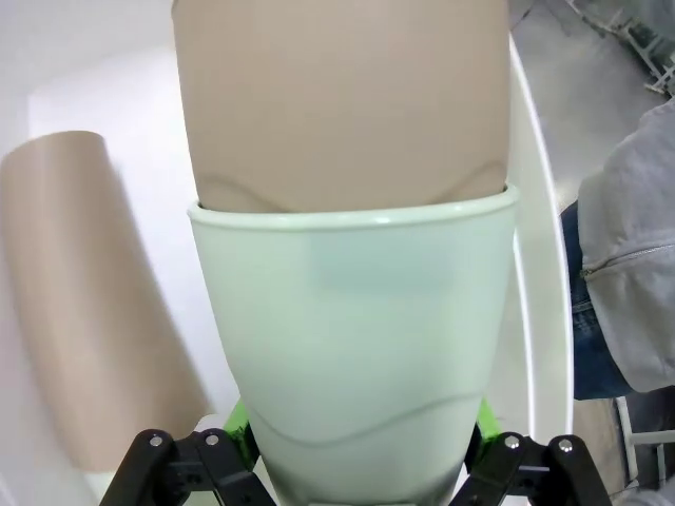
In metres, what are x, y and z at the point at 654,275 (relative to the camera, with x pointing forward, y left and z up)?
(0.339, -0.382, -0.011)

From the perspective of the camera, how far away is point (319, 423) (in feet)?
0.253

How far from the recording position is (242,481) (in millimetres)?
80

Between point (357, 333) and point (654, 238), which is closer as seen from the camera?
point (357, 333)

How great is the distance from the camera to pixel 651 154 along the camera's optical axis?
0.331 meters

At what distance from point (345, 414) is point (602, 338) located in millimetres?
526

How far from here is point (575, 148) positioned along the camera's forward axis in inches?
74.87

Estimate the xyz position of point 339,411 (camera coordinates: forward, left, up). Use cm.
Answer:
(7.5, 0.0, -3.0)

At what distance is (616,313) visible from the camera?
1.330 feet

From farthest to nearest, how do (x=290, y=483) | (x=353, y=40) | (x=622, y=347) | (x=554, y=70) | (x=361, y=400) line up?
1. (x=554, y=70)
2. (x=622, y=347)
3. (x=290, y=483)
4. (x=361, y=400)
5. (x=353, y=40)

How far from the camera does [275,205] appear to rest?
6.2 centimetres

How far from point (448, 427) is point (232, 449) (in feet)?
0.183

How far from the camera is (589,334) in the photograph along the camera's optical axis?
1.491 feet

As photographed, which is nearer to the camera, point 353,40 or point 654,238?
point 353,40

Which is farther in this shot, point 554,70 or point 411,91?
point 554,70

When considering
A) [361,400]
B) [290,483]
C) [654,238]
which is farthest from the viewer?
[654,238]

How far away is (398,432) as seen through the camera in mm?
79

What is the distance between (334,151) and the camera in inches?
2.26

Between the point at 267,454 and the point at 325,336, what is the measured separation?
5.0cm

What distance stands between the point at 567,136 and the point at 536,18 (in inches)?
58.69

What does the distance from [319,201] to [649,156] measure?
48.9cm

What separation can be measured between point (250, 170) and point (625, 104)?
3554 mm

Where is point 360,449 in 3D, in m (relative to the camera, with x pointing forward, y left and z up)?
(0.080, -0.005, -0.042)
